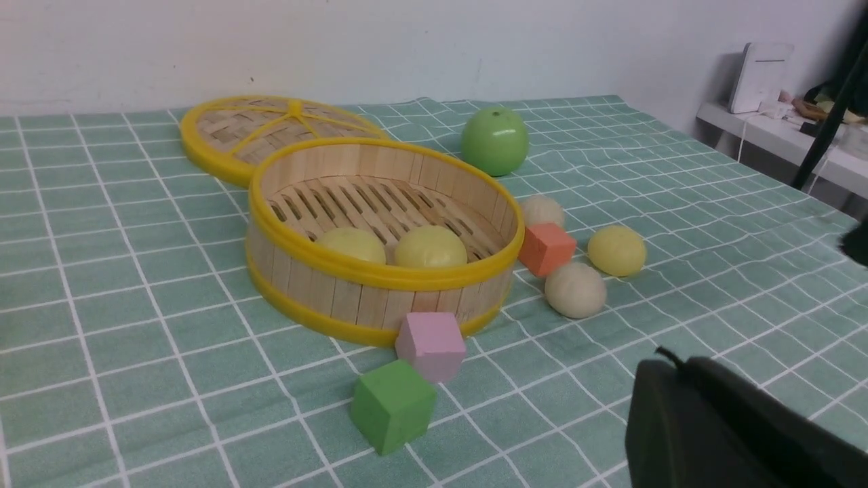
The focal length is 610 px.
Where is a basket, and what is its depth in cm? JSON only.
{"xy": [380, 274], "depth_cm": 39.1}
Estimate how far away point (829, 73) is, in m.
1.70
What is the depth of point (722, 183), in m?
0.87
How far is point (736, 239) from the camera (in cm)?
70.8
